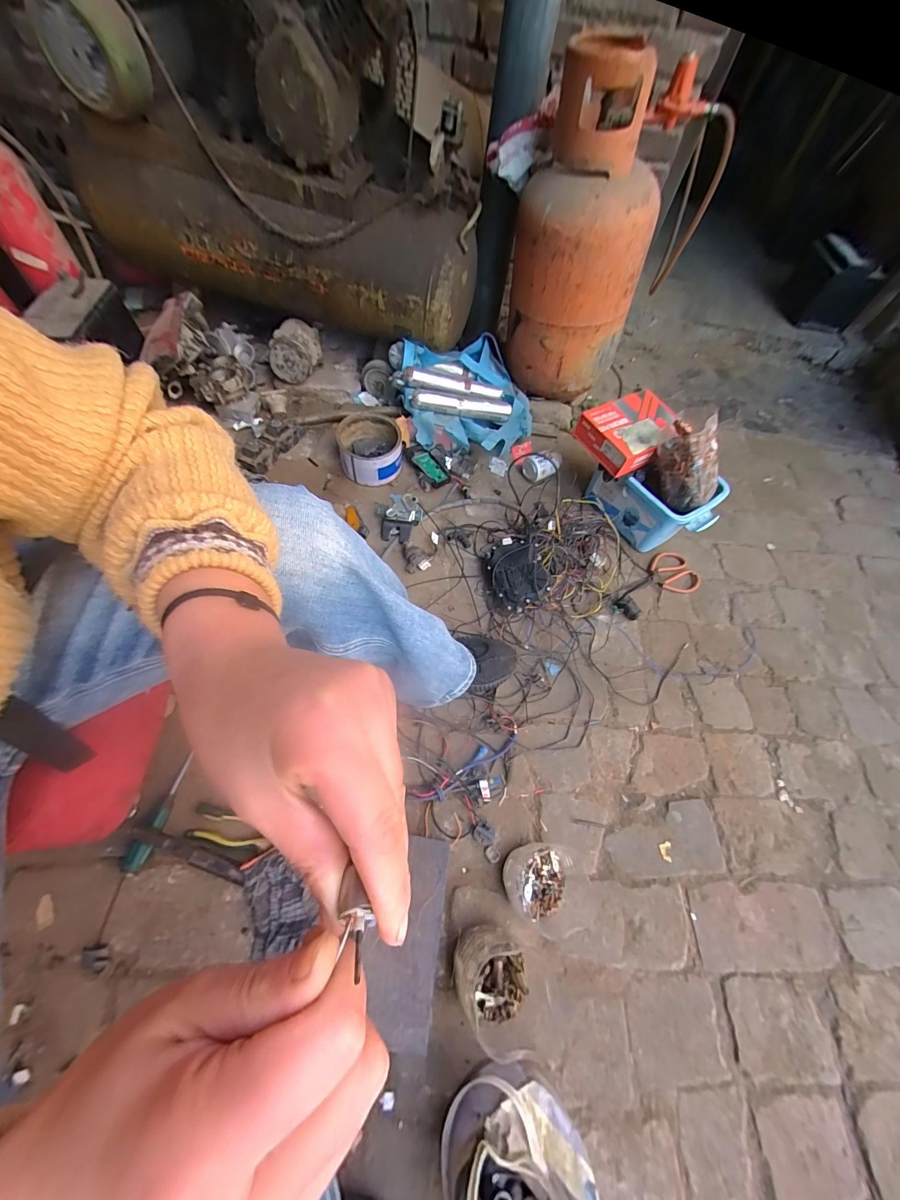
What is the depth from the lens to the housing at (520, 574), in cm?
84.7
